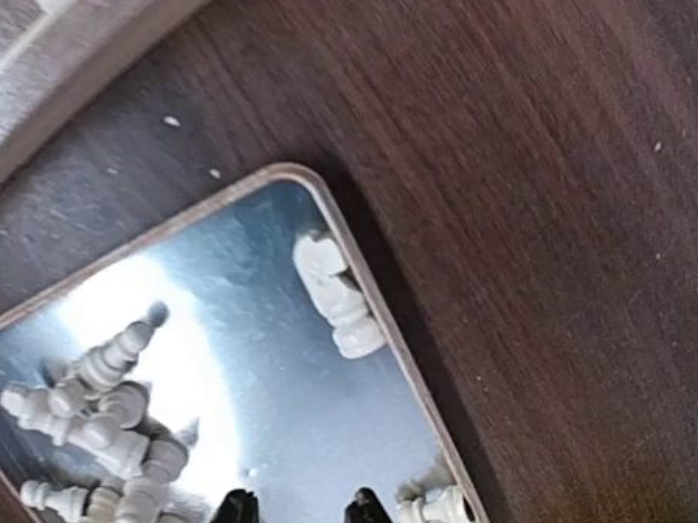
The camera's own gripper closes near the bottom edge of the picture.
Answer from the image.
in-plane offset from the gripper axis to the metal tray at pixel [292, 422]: 0.1 in to the left and 1.7 in down
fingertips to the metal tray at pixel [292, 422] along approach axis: 2.8 in
